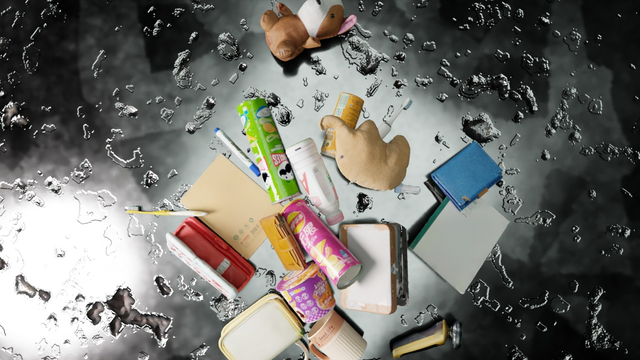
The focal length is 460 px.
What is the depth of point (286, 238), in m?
0.971
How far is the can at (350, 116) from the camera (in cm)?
102.3
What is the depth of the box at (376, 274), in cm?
95.8
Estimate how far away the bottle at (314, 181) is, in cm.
101.3
